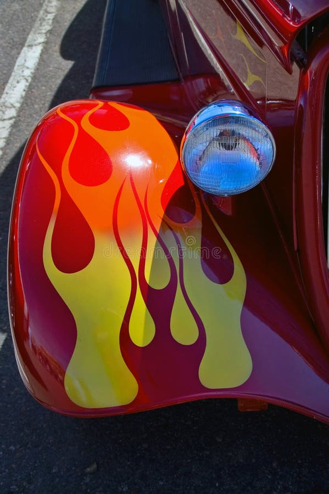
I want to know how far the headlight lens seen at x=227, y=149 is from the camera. 1.46 m
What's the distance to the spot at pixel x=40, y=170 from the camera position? 1.66 m
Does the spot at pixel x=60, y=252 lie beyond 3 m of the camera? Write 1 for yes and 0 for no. 0
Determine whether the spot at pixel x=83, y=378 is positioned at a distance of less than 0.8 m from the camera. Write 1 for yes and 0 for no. 0
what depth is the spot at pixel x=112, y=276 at 1.52 m
